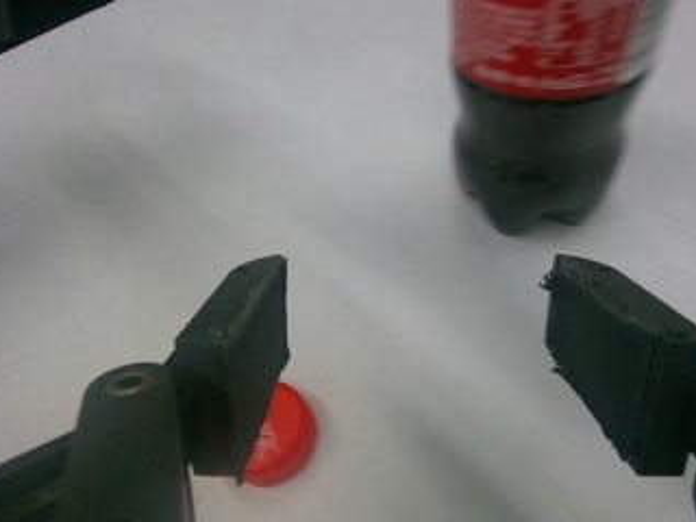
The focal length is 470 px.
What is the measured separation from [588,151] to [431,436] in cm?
10.3

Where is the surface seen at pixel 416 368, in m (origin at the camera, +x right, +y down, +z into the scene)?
(0.023, 0.036, 0.157)

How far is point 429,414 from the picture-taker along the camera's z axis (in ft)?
0.48

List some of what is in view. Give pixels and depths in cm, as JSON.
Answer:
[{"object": "cap", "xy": [286, 429], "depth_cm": 14.5}, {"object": "bottle", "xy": [540, 131], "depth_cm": 14.1}]

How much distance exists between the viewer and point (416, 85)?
0.845ft

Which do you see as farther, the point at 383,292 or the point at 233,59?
the point at 233,59

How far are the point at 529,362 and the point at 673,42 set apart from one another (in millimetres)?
205

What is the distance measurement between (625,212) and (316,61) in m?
0.20

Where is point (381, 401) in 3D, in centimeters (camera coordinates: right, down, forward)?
(1.1, 4.5, 15.3)

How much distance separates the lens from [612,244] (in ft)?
0.56

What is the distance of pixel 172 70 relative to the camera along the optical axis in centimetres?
32.3

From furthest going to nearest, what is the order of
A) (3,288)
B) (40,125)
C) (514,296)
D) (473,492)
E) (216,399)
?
(40,125), (3,288), (514,296), (473,492), (216,399)

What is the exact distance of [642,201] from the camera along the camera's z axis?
0.591 feet

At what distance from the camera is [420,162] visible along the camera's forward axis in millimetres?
220

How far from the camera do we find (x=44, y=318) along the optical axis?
8.14 inches

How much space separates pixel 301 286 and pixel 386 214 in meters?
0.05

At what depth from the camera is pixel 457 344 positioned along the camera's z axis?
6.28 inches

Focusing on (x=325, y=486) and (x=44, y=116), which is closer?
(x=325, y=486)
